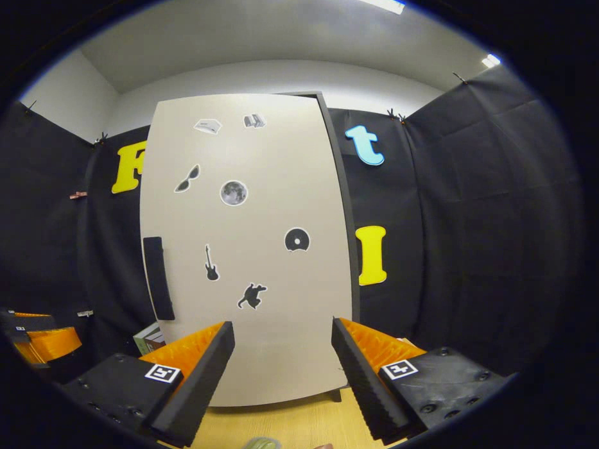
i need the depth for pixel (126, 280)
Don't use digits. Answer: seventy centimetres
How far does the cabinet door at pixel (251, 251) lie from the point of view of this shot? Don't use digits. Answer: thirty-five centimetres
Which one's further back, pixel (277, 104) or pixel (390, 247)? Answer: pixel (390, 247)
